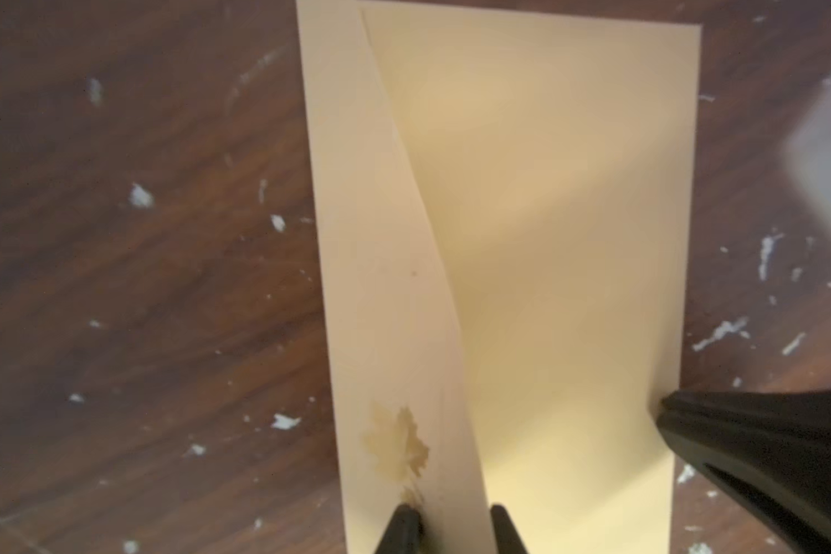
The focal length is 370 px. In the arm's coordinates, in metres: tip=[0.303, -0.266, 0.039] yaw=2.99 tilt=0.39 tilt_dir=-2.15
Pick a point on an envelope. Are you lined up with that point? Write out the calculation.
Envelope: at (502, 129)
Where the gripper would land: (444, 497)
Offset right in the picture ≈ 0.019 m
Offset up in the picture ≈ 0.089 m
Picture right, in the arm's axes = (cos(yaw), sin(yaw)) = (cos(2.99), sin(2.99)) = (-0.989, 0.151)
Picture up, in the arm's axes = (-sin(yaw), cos(yaw)) = (-0.151, -0.989)
Move = offset right × picture right + offset up × picture up = 0.019 × (-0.989, 0.151) + 0.089 × (-0.151, -0.989) = (-0.032, -0.085) m
Goal = tip + move = (0.303, -0.266) + (-0.032, -0.085) = (0.271, -0.351) m
Distance to move = √((-0.032)² + (-0.085)²) = 0.091 m
Lined up (within 0.02 m)? 0.091 ≥ 0.02, so no
